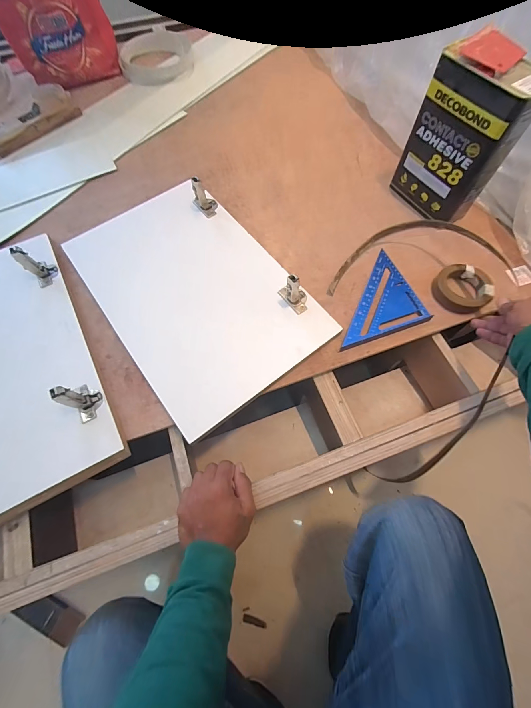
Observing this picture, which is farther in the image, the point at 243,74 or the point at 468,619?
the point at 243,74

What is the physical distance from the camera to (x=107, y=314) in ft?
1.844

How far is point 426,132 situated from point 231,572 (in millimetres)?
794

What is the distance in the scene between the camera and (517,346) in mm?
444

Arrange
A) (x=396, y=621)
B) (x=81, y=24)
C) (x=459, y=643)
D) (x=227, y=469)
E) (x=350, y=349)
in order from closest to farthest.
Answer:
1. (x=459, y=643)
2. (x=396, y=621)
3. (x=227, y=469)
4. (x=350, y=349)
5. (x=81, y=24)

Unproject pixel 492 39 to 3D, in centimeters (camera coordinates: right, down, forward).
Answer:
(34.9, -48.3, 48.1)

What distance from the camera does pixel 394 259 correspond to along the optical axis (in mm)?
650

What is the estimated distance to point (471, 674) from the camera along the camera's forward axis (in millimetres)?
314

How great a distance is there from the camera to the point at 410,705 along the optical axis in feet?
1.049

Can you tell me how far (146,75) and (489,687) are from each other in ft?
4.548

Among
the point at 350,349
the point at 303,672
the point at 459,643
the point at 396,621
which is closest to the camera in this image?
the point at 459,643

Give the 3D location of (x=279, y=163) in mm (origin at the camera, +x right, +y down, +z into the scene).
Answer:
(33, -453, 745)

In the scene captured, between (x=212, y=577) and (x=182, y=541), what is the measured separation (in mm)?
77

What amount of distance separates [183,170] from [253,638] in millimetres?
1037

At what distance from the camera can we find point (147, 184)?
28.57 inches

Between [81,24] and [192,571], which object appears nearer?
[192,571]

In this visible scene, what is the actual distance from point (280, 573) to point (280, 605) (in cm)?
5.6

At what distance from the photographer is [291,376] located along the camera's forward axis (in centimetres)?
53.6

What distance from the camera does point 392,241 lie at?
67.1cm

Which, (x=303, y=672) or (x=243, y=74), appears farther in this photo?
(x=243, y=74)

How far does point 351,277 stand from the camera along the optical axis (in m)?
0.622

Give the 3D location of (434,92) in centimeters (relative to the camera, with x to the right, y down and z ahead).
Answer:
(28.8, -44.7, 53.5)

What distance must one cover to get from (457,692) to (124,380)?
1.853ft
